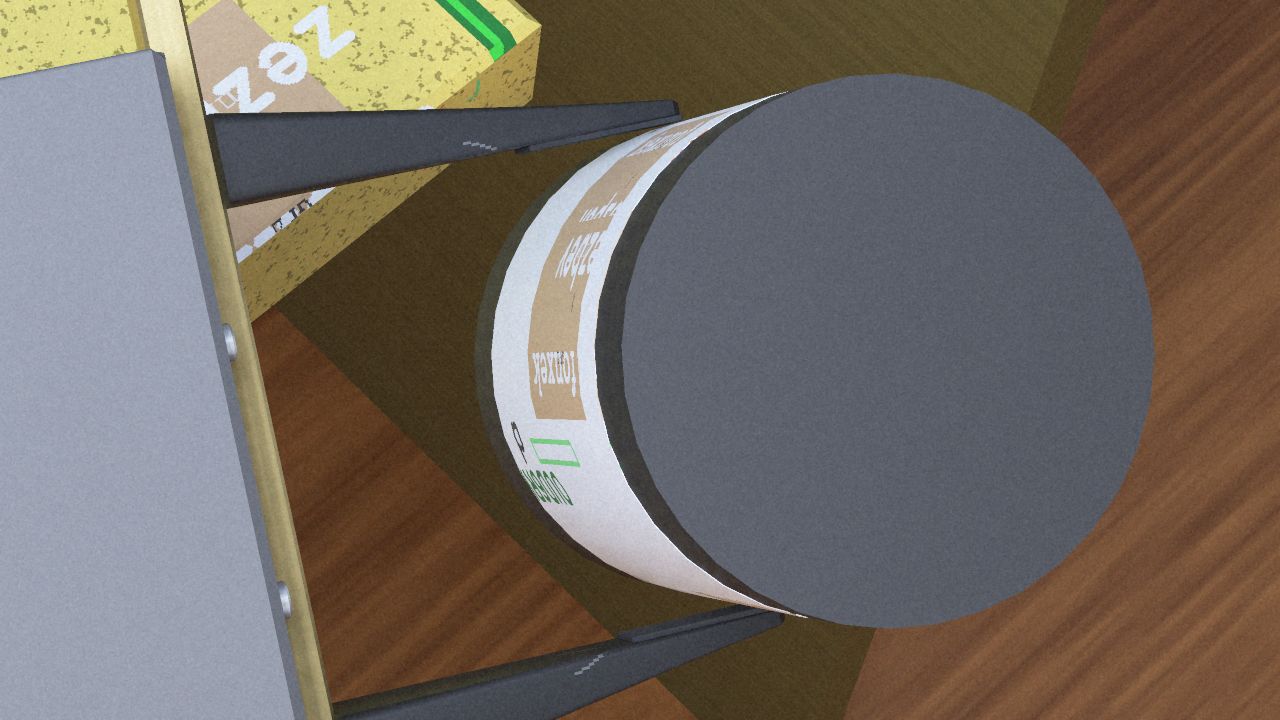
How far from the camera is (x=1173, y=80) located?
154.3 centimetres

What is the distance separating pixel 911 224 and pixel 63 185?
0.352 ft

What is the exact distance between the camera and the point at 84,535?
0.488 meters

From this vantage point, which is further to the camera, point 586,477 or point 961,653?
point 961,653

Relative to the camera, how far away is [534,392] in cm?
51.2

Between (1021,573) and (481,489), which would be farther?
(481,489)

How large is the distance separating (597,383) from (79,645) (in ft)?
0.245

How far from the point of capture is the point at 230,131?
50.8cm

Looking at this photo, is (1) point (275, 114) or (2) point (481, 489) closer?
(1) point (275, 114)

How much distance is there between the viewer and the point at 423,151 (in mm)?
515

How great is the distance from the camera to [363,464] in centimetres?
143.4

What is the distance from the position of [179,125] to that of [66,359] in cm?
3.3

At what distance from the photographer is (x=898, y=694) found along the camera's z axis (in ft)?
4.632

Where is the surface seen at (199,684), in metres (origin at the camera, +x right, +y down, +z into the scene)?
(-0.056, 0.041, 0.491)

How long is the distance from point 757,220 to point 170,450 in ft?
0.273

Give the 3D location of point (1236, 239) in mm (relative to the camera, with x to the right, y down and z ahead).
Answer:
(233, -47, 1512)

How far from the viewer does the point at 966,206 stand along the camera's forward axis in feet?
1.541

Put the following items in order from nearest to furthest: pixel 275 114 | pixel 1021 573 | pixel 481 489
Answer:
pixel 1021 573 < pixel 275 114 < pixel 481 489

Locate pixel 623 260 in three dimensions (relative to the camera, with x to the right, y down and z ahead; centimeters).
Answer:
(-0.2, -1.2, 46.8)

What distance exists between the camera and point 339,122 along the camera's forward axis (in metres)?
0.512

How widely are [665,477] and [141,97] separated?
3.40 inches

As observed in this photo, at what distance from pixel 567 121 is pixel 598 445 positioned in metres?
0.059

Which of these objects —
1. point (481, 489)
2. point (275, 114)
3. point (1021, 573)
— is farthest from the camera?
point (481, 489)
